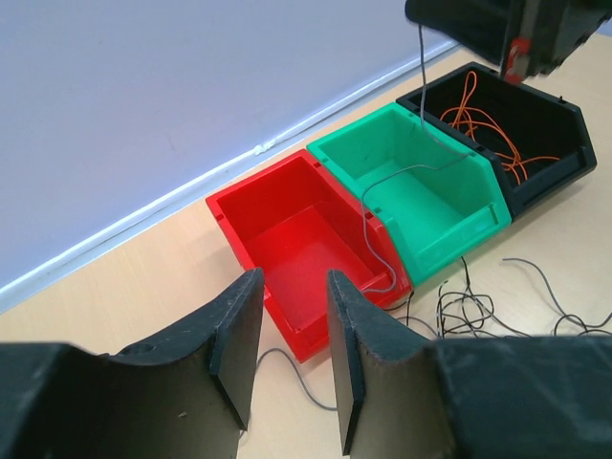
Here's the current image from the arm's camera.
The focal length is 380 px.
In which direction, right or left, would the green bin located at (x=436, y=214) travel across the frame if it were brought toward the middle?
Left.
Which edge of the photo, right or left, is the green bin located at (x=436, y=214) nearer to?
Right.
